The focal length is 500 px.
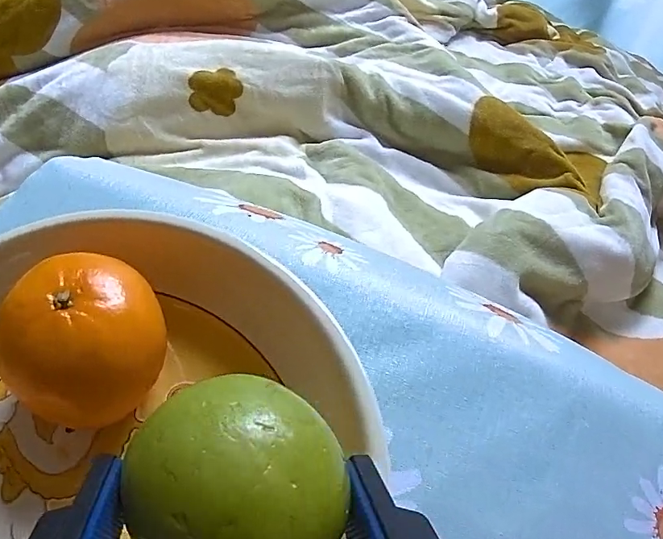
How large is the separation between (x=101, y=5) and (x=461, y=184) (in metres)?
0.537

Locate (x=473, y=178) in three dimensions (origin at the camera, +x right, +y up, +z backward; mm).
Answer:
(161, 104, -537)

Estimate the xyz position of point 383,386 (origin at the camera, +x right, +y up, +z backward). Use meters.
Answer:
(0.020, -0.043, -0.182)

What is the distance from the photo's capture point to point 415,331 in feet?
0.648

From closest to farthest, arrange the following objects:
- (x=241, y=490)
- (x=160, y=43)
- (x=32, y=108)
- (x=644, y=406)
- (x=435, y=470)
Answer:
(x=241, y=490)
(x=435, y=470)
(x=644, y=406)
(x=32, y=108)
(x=160, y=43)

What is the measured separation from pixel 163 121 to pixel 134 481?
0.517 metres

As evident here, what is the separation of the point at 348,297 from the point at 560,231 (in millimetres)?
272

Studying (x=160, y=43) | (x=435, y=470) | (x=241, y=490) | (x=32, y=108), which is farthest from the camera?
(x=160, y=43)

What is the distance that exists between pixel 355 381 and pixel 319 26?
2.183 ft

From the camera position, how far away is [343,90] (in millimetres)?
558

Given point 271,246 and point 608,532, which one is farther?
point 271,246

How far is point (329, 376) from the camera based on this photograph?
5.86 inches

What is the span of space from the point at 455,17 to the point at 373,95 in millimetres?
377

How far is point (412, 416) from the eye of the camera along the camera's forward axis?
0.577 ft

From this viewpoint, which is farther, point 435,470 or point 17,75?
point 17,75

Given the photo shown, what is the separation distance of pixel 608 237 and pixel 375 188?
229 mm

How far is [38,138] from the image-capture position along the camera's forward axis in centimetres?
50.7

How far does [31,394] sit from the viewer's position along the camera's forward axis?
12.5 centimetres

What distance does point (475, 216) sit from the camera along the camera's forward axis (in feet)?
1.625

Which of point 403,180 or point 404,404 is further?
point 403,180

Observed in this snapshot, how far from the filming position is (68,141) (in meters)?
0.512

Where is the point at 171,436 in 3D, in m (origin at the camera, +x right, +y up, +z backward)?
(-0.032, -0.033, -0.091)

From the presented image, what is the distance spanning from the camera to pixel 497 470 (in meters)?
0.166
